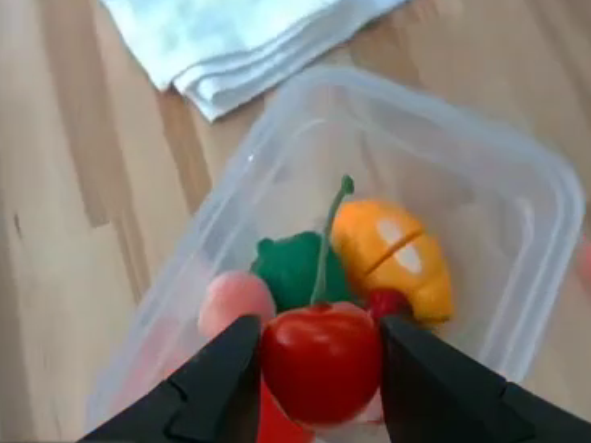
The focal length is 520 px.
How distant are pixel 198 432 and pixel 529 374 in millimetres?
229

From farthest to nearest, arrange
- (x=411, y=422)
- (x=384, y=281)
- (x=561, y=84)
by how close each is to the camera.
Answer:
(x=561, y=84)
(x=384, y=281)
(x=411, y=422)

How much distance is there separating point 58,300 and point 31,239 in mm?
40

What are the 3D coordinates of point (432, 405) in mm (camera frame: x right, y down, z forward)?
(20, 27, 76)

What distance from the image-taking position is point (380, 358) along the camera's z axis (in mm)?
96

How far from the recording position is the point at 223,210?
28.2 centimetres

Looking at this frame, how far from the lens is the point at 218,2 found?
32.6 cm

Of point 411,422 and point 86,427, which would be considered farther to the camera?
point 86,427

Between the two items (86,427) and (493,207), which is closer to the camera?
(86,427)

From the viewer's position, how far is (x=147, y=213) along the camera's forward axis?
283 mm

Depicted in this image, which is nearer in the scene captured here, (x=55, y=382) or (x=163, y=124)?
(x=55, y=382)

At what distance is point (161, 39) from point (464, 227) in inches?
8.04

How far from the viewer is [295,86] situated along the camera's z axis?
12.15 inches

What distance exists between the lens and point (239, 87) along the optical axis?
30.6 centimetres

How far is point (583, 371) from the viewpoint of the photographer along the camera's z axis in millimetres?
245

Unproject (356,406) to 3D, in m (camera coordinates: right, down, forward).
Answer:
(0.011, 0.033, 0.092)

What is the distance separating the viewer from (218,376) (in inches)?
2.92

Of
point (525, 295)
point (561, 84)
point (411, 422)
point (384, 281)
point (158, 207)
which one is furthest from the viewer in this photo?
point (561, 84)

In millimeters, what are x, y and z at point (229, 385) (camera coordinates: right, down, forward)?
(-9, 23, 71)

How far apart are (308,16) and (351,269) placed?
0.160 m

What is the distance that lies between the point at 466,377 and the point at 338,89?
253 mm

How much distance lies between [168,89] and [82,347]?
155 millimetres

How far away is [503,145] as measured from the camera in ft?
0.956
